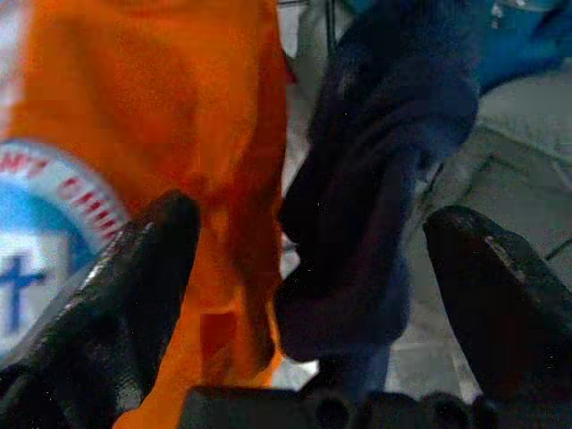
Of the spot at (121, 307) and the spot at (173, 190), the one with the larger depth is the spot at (173, 190).
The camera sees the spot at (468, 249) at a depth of 3.3 inches.
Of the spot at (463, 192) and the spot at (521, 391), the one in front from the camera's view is the spot at (521, 391).
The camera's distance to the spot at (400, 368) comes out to 30.0 inches.
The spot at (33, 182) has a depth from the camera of 4.5 inches.
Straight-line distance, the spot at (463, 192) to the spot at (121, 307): 22.9 inches.
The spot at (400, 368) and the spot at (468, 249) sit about 30.5 inches from each other.
